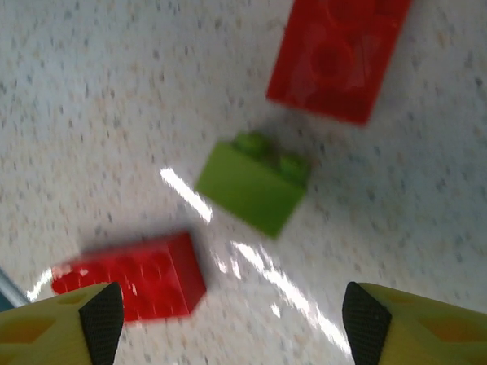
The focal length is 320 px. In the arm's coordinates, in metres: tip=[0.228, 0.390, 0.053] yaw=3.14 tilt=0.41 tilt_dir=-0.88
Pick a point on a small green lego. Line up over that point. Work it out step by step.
Small green lego: at (251, 185)
Spot straight below the gripper: (259, 248)
Offset right in the image ≈ 0.003 m
Offset up in the image ≈ 0.032 m
Image right, in the arm's axes = (cos(yaw), sin(yaw)) = (cos(3.14), sin(3.14)) = (-1.000, 0.002)
Image up, in the arm's axes = (-sin(yaw), cos(yaw)) = (-0.002, -1.000)
Move = offset right · image right + offset up · image up = 0.003 · (-1.000, 0.002) + 0.032 · (-0.002, -1.000) = (-0.003, -0.032) m
Target = tip + move = (0.228, 0.390) + (-0.003, -0.032) = (0.225, 0.358) m
Length of the move = √((-0.003)² + (-0.032)²) = 0.032 m
Lined up before moving (within 0.02 m)? 0.032 ≥ 0.02, so no
